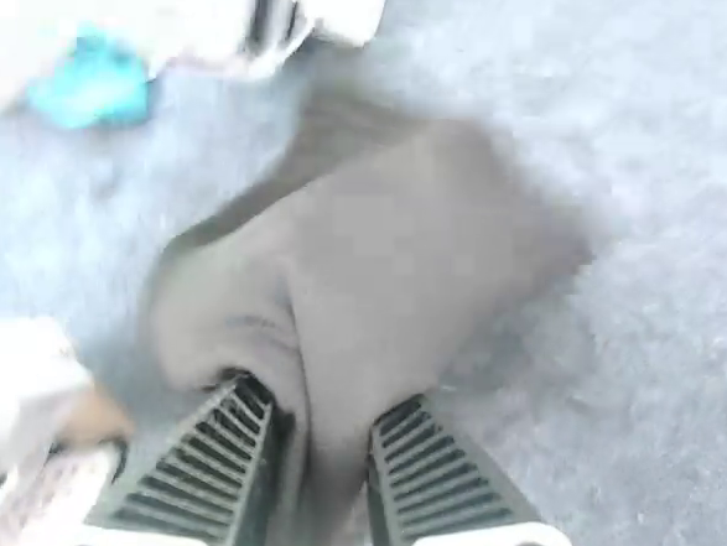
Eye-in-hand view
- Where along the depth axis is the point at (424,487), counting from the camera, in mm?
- 91 mm.
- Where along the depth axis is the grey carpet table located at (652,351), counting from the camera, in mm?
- 303 mm.
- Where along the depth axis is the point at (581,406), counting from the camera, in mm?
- 300 mm.
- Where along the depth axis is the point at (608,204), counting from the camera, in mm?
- 308 mm.
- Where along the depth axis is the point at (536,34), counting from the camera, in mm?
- 313 mm.
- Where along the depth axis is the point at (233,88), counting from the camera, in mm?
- 308 mm.
